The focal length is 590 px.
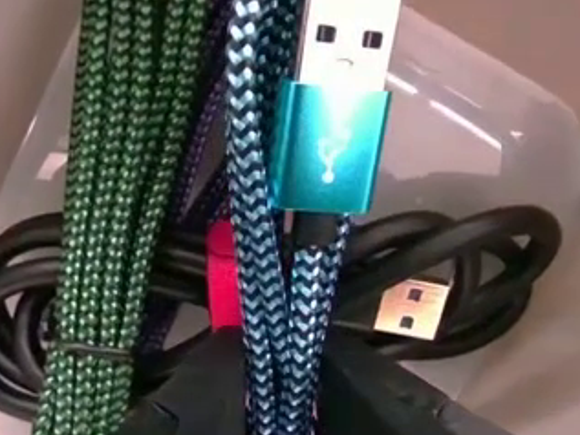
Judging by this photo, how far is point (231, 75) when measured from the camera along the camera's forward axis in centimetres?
8.5

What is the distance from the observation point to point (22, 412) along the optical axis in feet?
0.383

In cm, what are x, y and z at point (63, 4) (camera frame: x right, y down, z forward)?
(-5.0, -4.7, 12.9)

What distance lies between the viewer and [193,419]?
0.223 feet

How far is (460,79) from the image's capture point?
0.136m

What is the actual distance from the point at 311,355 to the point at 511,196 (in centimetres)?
7.3

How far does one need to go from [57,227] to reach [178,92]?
0.037 m

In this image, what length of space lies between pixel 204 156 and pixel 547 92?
3.00 inches

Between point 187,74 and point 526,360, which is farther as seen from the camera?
point 526,360

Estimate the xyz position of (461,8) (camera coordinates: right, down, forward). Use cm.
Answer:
(3.3, -4.1, 12.3)

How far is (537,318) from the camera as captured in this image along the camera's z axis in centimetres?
13.7

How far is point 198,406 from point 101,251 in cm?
4.1

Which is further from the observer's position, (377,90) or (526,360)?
(526,360)

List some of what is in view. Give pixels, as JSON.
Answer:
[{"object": "red band", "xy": [222, 273]}, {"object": "dark navy cable", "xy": [207, 114]}, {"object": "dark green cable", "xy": [114, 169]}, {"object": "black cable", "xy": [458, 287]}, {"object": "teal cable", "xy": [275, 205]}]

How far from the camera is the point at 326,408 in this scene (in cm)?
9.2

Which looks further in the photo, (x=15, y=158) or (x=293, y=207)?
(x=15, y=158)

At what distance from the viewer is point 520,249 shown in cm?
13.2

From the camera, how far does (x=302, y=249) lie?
0.090 m
